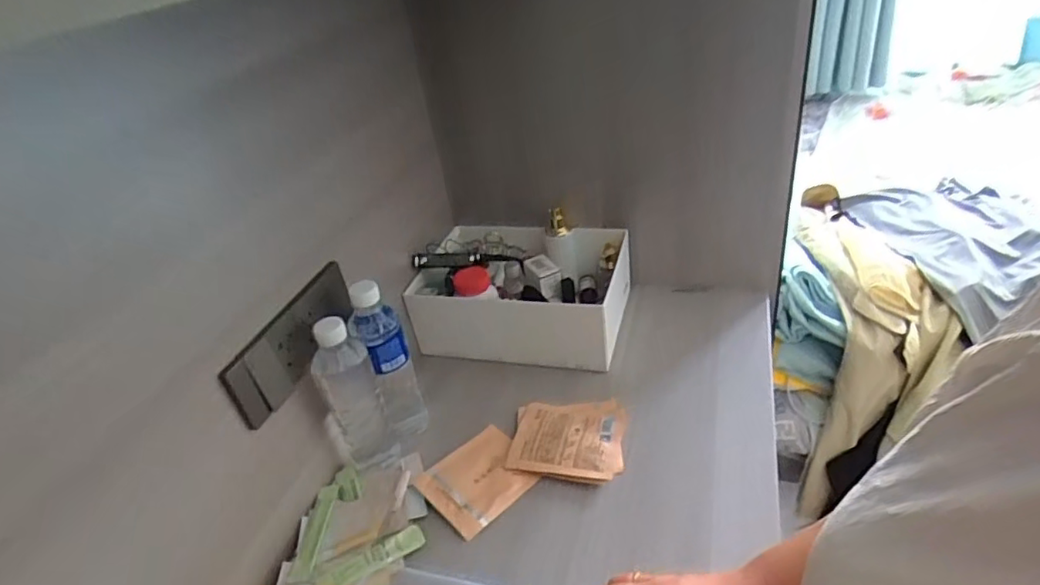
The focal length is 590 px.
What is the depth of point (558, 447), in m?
0.705
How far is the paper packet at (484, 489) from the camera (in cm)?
69.4
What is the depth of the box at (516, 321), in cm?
88.9
